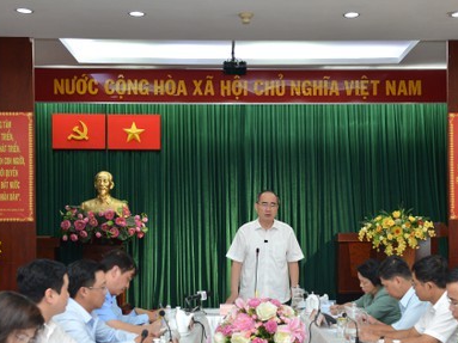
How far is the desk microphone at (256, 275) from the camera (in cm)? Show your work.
Edges: (257, 247), (255, 297)
True size across the view ≈ 34.0 cm
Size in pixels = √((257 − 255)² + (297 − 247)²) = 50 px
Focal length ≈ 800 px
Depth = focal length × true size ÷ size in pixels = 800 × 34.0 ÷ 50 = 544.0 cm
